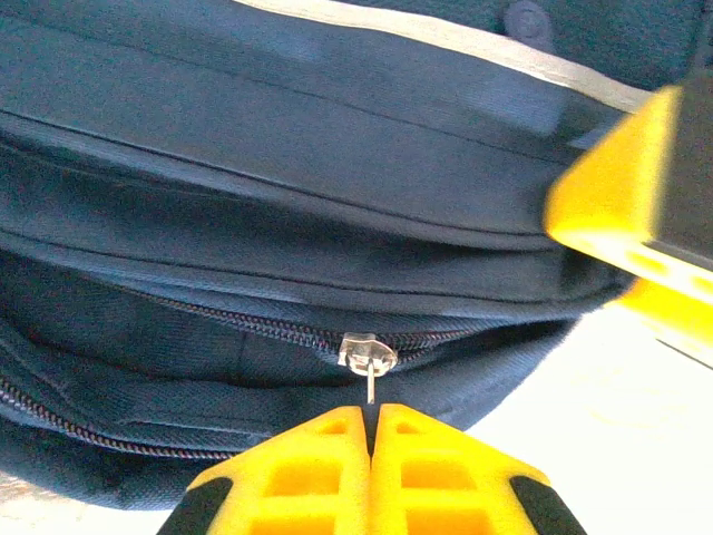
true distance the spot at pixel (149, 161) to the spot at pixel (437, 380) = 0.11 m
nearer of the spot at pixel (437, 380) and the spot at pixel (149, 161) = The spot at pixel (149, 161)
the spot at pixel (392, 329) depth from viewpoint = 0.13 m
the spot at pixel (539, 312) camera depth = 0.13 m
